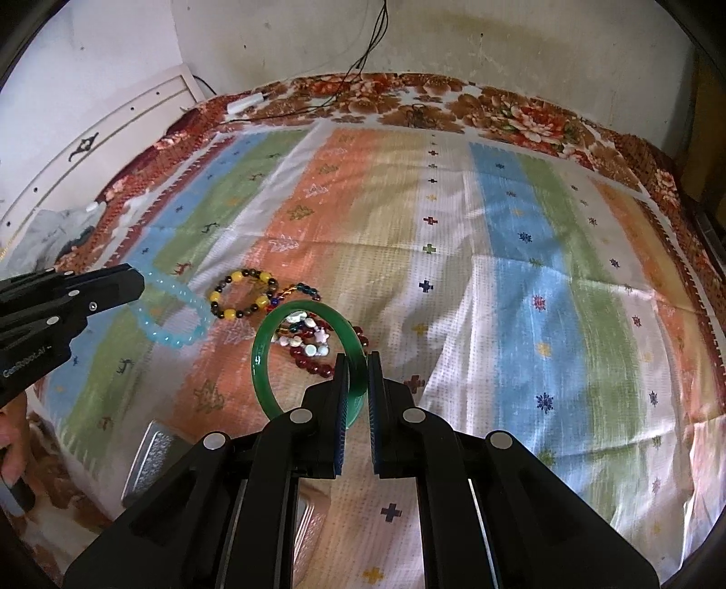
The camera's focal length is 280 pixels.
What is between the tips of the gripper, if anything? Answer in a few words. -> A green bangle
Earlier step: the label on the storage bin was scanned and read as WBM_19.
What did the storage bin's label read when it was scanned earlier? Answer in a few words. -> WBM_19
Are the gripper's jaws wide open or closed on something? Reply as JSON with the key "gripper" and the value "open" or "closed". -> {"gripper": "closed"}
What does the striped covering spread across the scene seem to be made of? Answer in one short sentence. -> It seems to be made of woven fabric.
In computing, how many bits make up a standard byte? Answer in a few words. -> Eight bits
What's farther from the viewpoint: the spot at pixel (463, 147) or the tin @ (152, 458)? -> The spot at pixel (463, 147)
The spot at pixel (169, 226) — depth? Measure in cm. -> 41.1 centimetres
